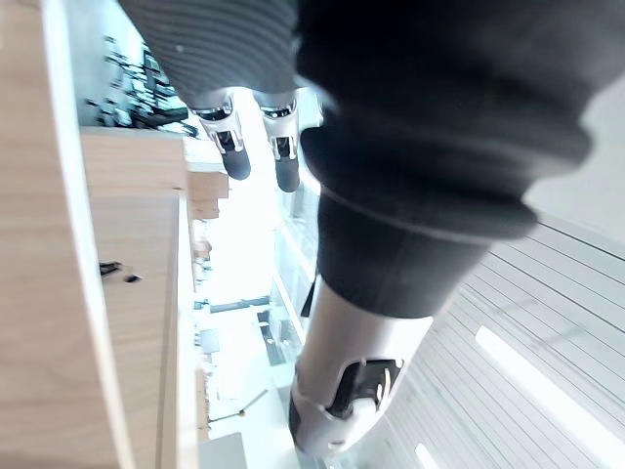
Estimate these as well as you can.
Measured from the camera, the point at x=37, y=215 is 4.0 inches away.
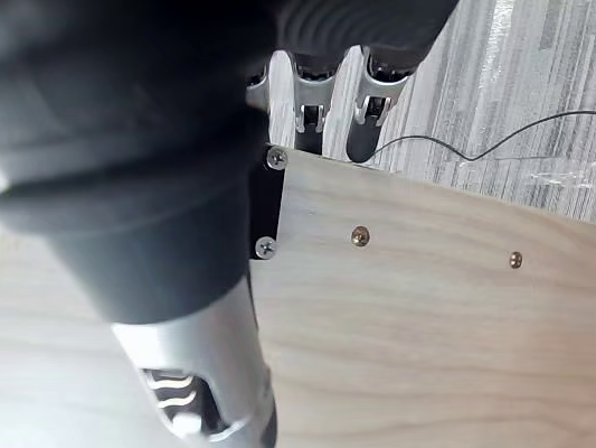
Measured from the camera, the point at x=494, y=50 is 36.8 inches away.
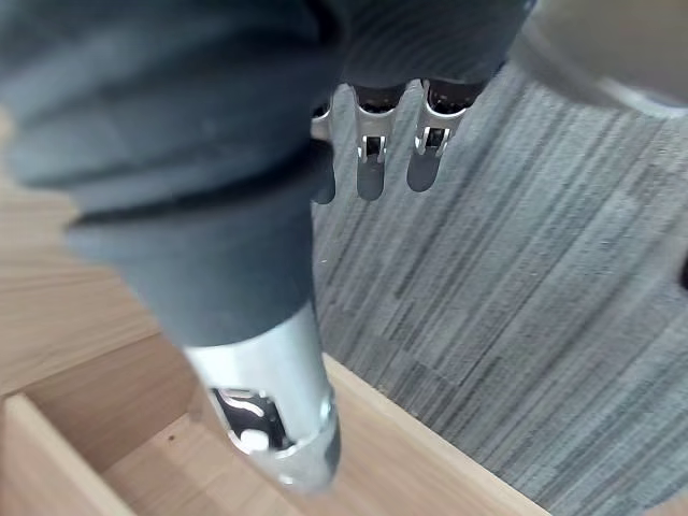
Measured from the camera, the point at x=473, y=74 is 2.5 inches away.
